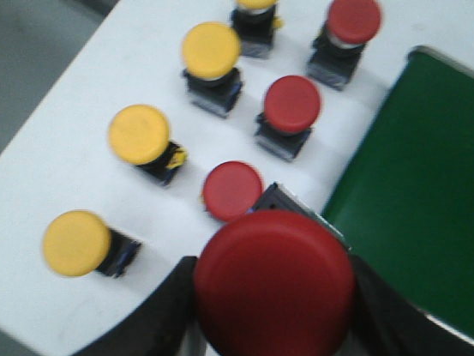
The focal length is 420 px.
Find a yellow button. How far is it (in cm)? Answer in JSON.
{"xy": [76, 238], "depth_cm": 24.5}
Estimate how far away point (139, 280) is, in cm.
31.5
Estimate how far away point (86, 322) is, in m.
0.307
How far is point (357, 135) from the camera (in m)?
0.345
